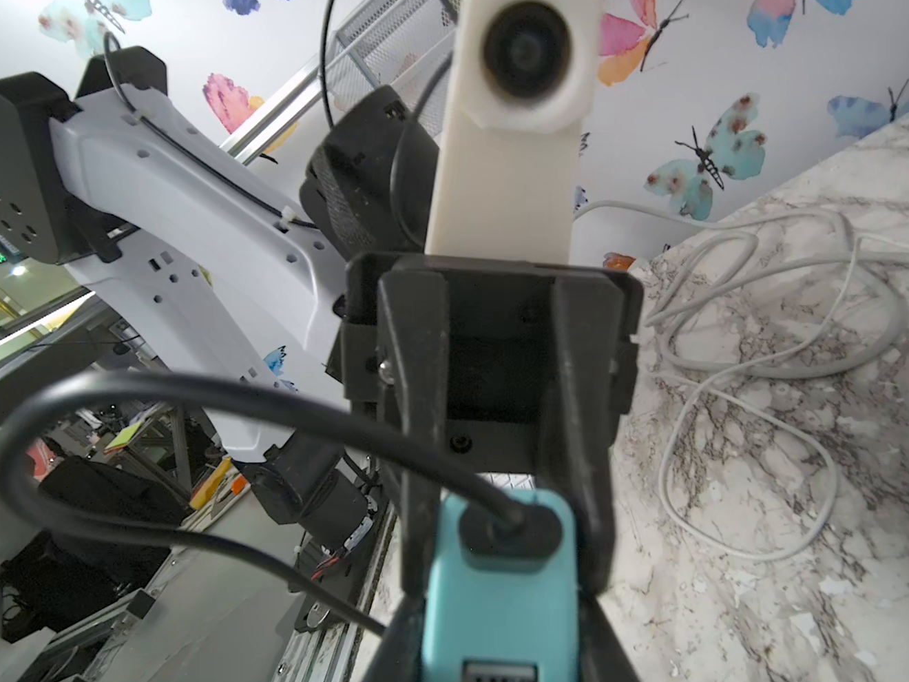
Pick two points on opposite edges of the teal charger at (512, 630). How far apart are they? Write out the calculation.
Real span: about 2.4 cm
Opposite edges: (423, 633), (577, 629)
Span in the image = sqrt((577 - 423)^2 + (633 - 629)^2) = 154 px
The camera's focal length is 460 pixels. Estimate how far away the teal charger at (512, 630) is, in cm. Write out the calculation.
Depth = focal length * real span / span in the image = 460 * 2.4 / 154 = 7.2 cm
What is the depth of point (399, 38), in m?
0.53
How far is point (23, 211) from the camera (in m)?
0.26
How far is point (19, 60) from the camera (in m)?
0.59
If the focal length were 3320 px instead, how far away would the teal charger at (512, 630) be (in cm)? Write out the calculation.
Depth = focal length * real span / span in the image = 3320 * 2.4 / 154 = 51.7 cm
